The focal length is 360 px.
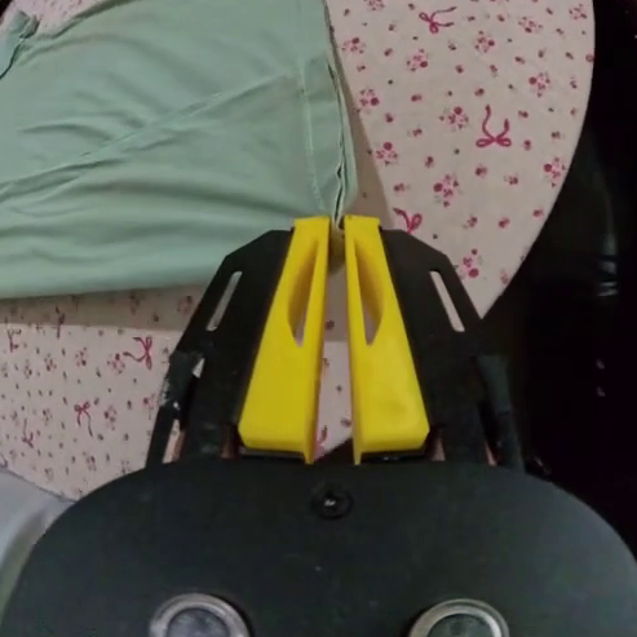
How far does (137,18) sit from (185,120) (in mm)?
188

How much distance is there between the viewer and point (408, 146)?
233 millimetres

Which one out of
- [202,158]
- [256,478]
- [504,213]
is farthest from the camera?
[202,158]

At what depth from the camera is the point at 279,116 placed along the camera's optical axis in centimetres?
24.7

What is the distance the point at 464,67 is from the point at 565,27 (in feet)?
0.358

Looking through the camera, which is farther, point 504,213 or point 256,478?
point 504,213

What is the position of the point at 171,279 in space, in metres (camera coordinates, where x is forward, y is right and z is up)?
(0.271, -0.116, 0.026)

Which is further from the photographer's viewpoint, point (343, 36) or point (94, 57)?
point (94, 57)

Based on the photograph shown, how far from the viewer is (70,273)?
294mm

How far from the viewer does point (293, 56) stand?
243 mm

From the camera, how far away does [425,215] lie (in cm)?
23.4

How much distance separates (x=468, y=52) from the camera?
8.47 inches

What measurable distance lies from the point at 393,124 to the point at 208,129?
152 mm

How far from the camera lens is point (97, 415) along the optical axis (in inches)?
12.36

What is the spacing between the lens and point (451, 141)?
0.225 meters

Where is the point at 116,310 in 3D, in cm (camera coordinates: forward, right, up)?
(30.2, -18.1, -0.1)

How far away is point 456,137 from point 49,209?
15.41 inches

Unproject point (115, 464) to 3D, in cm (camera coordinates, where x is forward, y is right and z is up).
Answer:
(31.2, -19.0, -15.0)

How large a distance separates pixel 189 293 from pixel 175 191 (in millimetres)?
84

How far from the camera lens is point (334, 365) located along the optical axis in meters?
0.253

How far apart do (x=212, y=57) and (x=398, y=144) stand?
19.4 centimetres

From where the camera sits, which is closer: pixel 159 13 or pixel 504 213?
pixel 504 213

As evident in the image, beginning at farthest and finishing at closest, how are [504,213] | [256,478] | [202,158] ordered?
[202,158] → [504,213] → [256,478]
